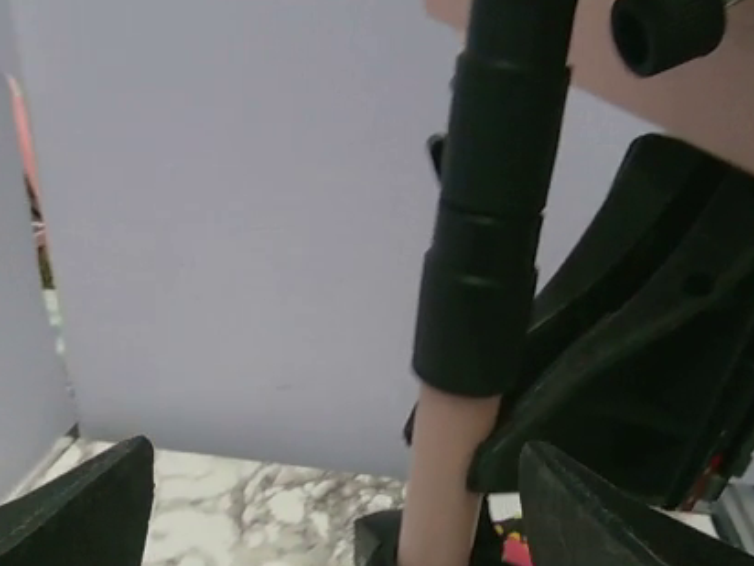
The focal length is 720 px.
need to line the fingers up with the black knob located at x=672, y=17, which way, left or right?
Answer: Relative to my fingers, the black knob located at x=672, y=17 is on my right.
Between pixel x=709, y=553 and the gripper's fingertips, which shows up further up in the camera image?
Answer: In the camera image, the gripper's fingertips appear further up.
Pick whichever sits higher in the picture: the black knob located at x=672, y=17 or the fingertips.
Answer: In the picture, the black knob located at x=672, y=17 appears higher than the fingertips.
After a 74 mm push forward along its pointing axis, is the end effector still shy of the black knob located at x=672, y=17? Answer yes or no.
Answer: no
